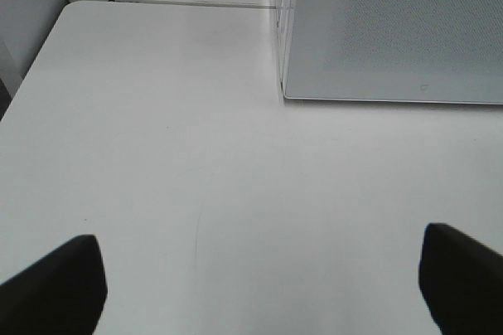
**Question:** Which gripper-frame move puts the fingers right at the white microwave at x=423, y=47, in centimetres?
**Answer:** 19 right, 4 up and 38 forward

